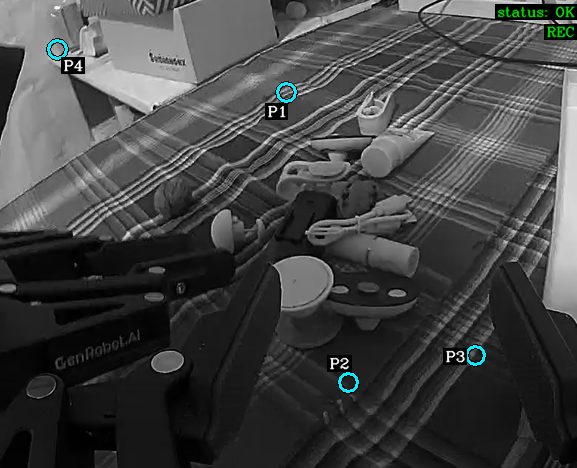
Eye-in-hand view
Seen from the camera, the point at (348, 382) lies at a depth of 0.194 m.
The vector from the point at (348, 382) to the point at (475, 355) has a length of 0.057 m.
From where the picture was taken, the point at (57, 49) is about 0.965 m away.
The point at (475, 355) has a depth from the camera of 0.185 m.
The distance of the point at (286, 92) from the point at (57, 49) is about 0.843 m.
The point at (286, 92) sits 0.434 m from the camera.
